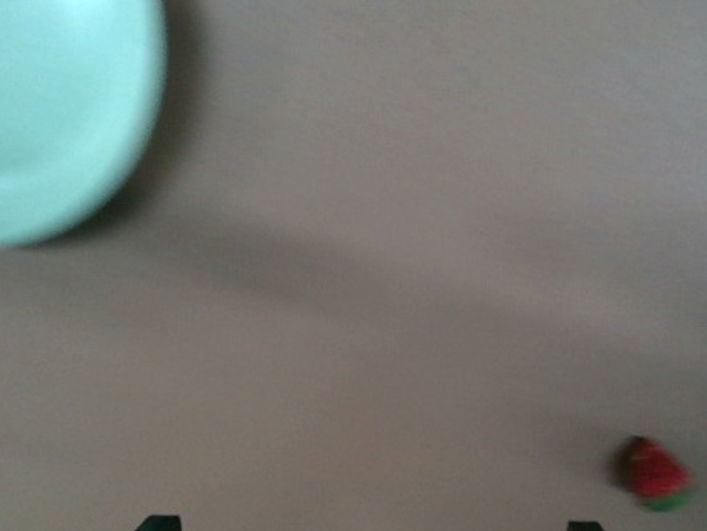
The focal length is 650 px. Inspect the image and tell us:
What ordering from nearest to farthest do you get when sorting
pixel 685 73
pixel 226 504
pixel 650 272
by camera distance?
pixel 685 73
pixel 650 272
pixel 226 504

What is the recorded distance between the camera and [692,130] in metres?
0.288

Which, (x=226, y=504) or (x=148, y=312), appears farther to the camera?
(x=226, y=504)

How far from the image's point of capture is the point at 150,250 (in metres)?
0.337

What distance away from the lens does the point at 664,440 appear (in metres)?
0.328

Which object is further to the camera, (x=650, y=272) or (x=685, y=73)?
(x=650, y=272)

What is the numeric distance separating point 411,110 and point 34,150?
0.176 metres

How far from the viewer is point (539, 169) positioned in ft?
0.988

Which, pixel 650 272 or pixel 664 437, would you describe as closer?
pixel 650 272

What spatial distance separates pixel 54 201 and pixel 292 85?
12.2cm

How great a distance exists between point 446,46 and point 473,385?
0.543 feet

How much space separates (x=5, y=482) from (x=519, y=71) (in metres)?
0.360

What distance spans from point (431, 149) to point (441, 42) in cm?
4.6

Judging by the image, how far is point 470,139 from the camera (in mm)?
302

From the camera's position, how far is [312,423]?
351mm

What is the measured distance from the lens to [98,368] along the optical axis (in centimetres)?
35.9

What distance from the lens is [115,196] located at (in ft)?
1.087

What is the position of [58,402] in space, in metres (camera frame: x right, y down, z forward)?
(-0.161, 0.075, 0.368)

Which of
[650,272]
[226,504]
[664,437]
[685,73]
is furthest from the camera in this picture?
[226,504]

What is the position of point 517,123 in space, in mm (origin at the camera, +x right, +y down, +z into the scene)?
(75, -65, 298)

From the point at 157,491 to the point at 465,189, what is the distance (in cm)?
24.2

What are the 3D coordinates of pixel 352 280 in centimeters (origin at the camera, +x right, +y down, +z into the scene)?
(0.0, 0.8, 32.7)

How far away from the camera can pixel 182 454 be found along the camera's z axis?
14.43 inches
